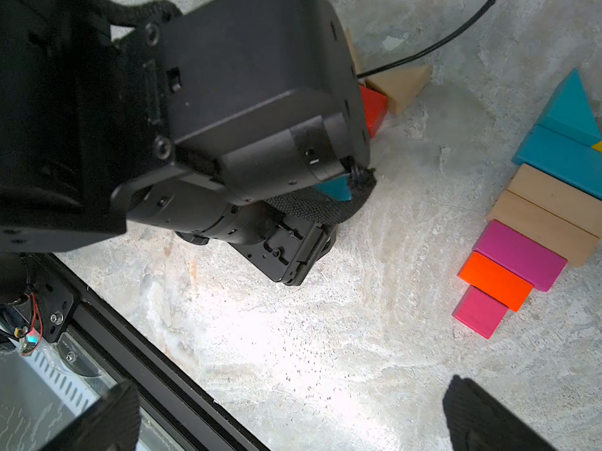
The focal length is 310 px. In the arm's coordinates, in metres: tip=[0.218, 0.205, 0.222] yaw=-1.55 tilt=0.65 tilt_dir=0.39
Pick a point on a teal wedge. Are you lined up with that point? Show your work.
Teal wedge: at (570, 107)
Spot straight below the gripper: (350, 331)
Offset right in the picture ≈ 0.180 m
Offset up in the picture ≈ 0.171 m
Picture right, in the arm's axes = (cos(yaw), sin(yaw)) = (cos(-1.55), sin(-1.55)) = (0.021, -1.000)
Picture up, in the arm's axes = (-sin(yaw), cos(yaw)) = (1.000, 0.021)
Move = offset right × picture right + offset up × picture up = 0.180 × (0.021, -1.000) + 0.171 × (1.000, 0.021) = (0.175, -0.176) m
Target = tip + move = (0.218, 0.205) + (0.175, -0.176) = (0.393, 0.029) m
Length of the move = √(0.175² + (-0.176)²) = 0.248 m
Lined up (within 0.02 m)? 0.248 ≥ 0.02, so no
